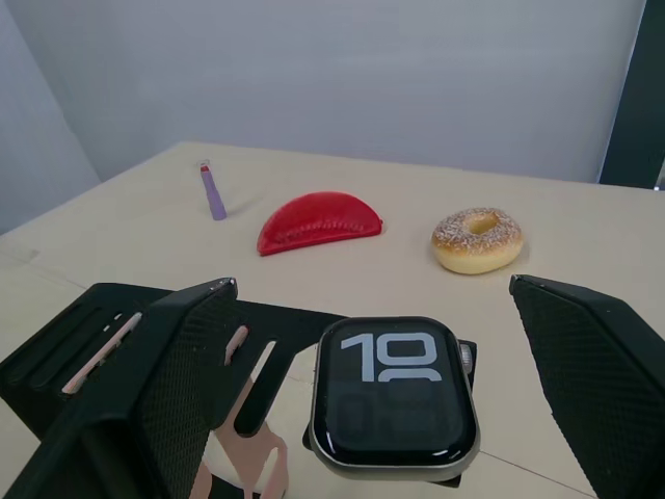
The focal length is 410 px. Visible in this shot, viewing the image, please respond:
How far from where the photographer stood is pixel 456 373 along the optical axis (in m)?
0.088

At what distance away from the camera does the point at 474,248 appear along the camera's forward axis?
1.216 feet

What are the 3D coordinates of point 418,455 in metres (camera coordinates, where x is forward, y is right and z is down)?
(0.076, 0.016, 0.039)

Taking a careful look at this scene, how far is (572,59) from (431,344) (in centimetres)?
64.6

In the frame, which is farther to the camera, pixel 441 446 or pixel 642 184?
pixel 642 184

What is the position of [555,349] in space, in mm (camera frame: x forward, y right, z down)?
(86, 48, 22)

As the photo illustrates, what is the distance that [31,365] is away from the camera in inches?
4.99

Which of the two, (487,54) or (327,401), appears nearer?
(327,401)

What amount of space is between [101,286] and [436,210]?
15.78 inches

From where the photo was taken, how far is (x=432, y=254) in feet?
1.380

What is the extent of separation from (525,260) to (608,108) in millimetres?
360

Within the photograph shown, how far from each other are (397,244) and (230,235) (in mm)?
204

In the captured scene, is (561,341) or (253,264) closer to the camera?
(561,341)

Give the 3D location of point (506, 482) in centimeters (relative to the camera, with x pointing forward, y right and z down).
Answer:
(23.4, 10.2, 13.6)

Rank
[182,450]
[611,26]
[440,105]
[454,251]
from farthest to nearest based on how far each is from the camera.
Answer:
[440,105]
[611,26]
[454,251]
[182,450]

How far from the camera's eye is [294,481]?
0.248 meters

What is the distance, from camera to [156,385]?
0.199 ft

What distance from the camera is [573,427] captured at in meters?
0.080

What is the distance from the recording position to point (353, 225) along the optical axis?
0.458 meters

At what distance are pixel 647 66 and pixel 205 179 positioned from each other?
1.909 feet

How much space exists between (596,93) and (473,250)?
0.399m

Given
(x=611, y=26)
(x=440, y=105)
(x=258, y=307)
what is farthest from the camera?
(x=440, y=105)

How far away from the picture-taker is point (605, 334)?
69 millimetres
